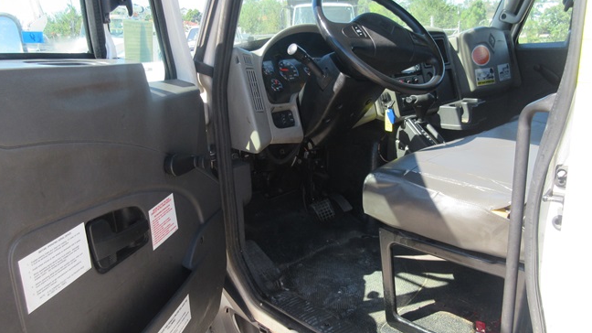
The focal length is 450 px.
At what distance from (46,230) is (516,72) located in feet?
9.67

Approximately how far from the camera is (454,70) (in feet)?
9.29

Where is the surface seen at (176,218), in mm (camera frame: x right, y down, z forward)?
(-338, 146, 1271)

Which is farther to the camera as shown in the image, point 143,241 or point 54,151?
point 143,241

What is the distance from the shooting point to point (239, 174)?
5.25ft

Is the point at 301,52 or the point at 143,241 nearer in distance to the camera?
the point at 143,241

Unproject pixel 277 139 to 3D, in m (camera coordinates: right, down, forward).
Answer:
(-0.07, -0.11, 1.76)

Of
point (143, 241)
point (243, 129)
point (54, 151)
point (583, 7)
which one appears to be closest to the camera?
point (583, 7)

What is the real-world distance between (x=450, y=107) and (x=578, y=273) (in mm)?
2155

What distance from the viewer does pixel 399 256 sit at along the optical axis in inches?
81.1

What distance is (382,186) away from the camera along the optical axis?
4.59ft

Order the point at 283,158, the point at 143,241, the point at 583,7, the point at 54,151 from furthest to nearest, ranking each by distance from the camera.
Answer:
the point at 283,158, the point at 143,241, the point at 54,151, the point at 583,7

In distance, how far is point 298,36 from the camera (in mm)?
2061

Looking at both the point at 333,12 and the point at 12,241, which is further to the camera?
the point at 333,12

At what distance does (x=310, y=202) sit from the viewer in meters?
2.42

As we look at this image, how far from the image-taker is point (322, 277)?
6.17 feet

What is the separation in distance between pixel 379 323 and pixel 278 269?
465 mm

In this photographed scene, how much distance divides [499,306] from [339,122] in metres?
0.97

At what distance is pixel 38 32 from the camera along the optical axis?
1133 millimetres

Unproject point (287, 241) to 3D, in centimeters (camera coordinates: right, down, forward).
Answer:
(-4, 36, 219)

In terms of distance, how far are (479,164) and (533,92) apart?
1859 millimetres

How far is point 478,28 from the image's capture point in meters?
2.81

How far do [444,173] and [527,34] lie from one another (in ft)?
6.86
